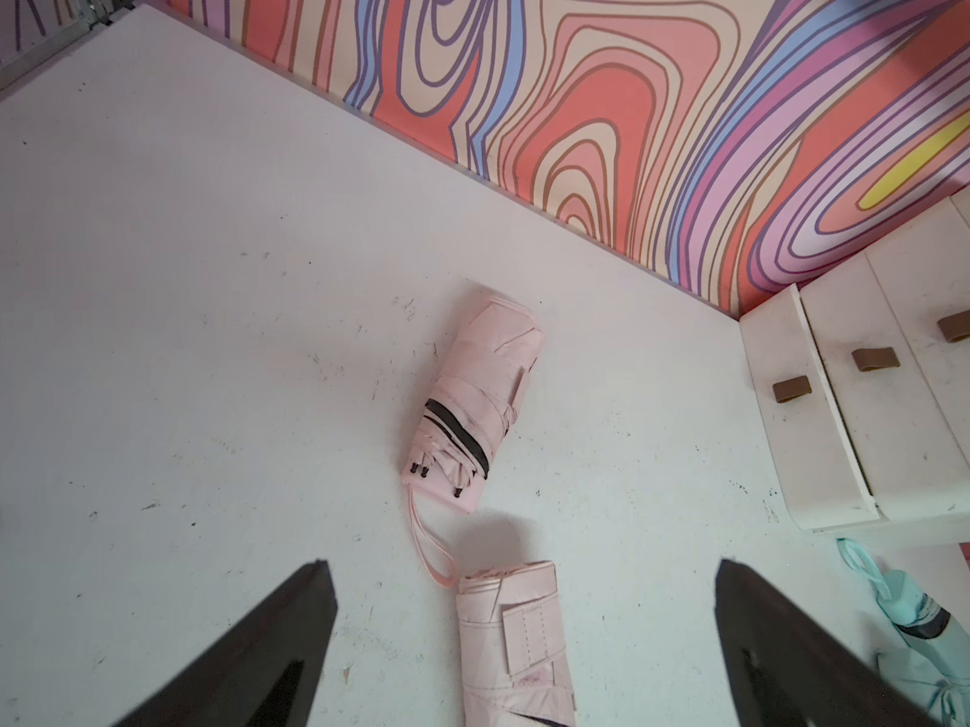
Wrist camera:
the fabric at x=516, y=677 from gripper fingertips = 6.5 in
